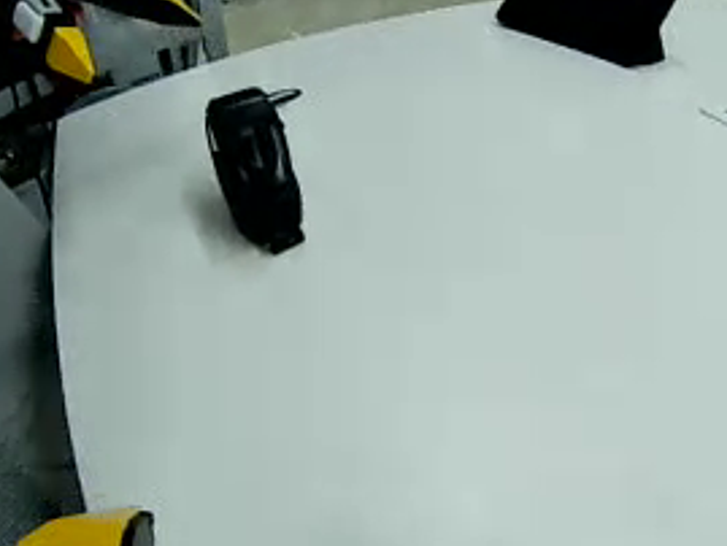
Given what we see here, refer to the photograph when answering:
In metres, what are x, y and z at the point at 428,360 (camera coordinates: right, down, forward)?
(0.032, 0.044, 0.286)

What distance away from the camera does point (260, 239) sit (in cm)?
36.8

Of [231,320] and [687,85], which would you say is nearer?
[231,320]

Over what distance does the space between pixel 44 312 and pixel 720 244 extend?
0.471 m

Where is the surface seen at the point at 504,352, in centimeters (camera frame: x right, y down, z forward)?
(7.1, 4.1, 28.5)

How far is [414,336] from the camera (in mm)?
300

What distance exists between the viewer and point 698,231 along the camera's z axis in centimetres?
34.1

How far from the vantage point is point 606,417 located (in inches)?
9.67

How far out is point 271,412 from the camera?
0.891 ft

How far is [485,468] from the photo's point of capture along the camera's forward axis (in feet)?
0.772

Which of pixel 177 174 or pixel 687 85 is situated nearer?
pixel 177 174

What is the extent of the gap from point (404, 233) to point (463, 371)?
0.119 m

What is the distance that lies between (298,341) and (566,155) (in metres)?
0.266

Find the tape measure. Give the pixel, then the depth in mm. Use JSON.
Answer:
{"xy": [252, 163], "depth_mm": 349}

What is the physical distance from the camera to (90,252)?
39.1 cm

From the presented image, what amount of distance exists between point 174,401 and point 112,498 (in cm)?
6.3

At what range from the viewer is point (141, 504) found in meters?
0.236

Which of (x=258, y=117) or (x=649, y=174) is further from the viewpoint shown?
(x=649, y=174)
